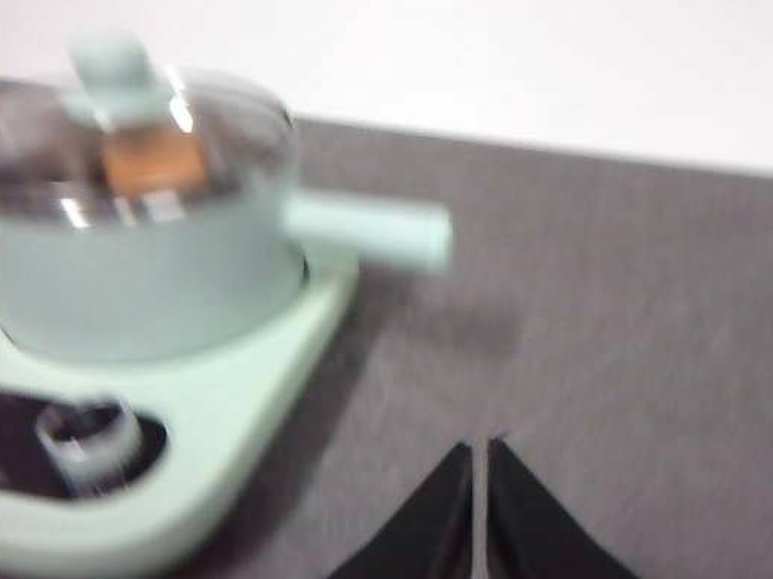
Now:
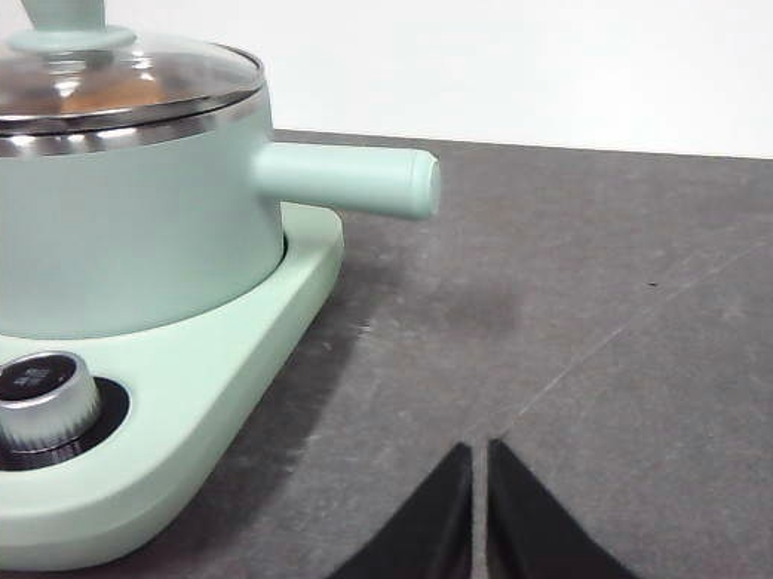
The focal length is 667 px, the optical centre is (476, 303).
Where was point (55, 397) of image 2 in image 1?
[104, 438]
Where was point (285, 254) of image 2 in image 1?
[305, 280]
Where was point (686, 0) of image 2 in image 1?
[699, 16]
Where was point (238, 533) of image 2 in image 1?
[260, 547]
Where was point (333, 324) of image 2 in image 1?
[345, 340]
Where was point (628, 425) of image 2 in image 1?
[614, 455]
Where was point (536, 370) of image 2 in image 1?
[533, 395]
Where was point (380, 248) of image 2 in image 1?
hidden
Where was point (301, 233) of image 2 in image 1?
[320, 260]
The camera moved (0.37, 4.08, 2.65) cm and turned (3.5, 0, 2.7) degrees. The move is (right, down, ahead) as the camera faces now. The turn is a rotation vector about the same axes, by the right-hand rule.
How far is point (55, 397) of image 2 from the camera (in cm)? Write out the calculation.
In image 1: (104, 438)
Lens distortion: small
Without the rotation = (104, 438) rotated by (-3.5, 0, -2.7) degrees = (106, 499)
Disparity in y = 499 - 397 = 102 px
Pixels from centre = 499 - 303 = 196 px
Depth = (focal length * move down - pixels from centre * move ahead) / disparity = (667 * 4.08 - 196 * 2.65) / 102 = (2721.36 - 519.4) / 102 = 2201.96 / 102 = 21.6 cm
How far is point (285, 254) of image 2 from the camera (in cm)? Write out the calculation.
In image 1: (305, 280)
Lens distortion: small
Without the rotation = (305, 280) rotated by (-3.5, 0, -2.7) degrees = (305, 329)
Disparity in y = 329 - 254 = 75 px
Pixels from centre = 329 - 303 = 26 px
Depth = (focal length * move down - pixels from centre * move ahead) / disparity = (667 * 4.08 - 26 * 2.65) / 75 = (2721.36 - 68.9) / 75 = 2652.46 / 75 = 35.4 cm
